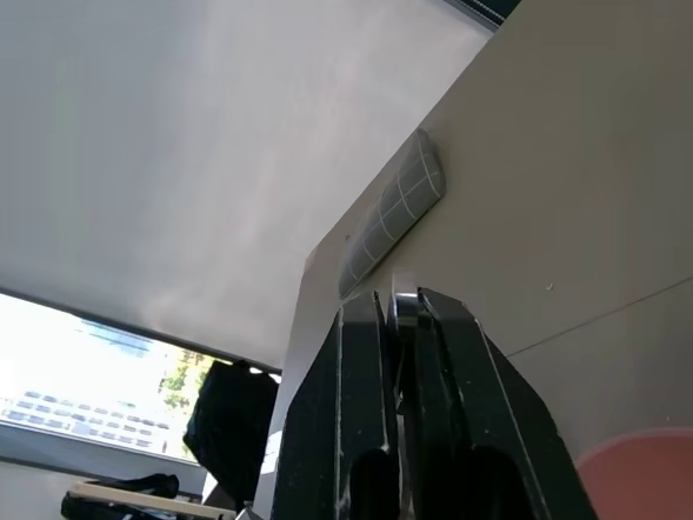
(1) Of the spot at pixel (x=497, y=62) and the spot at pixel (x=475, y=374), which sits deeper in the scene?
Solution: the spot at pixel (x=497, y=62)
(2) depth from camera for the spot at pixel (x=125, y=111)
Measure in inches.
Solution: 34.2 inches
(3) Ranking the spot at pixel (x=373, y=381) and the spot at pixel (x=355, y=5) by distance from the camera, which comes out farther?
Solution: the spot at pixel (x=355, y=5)
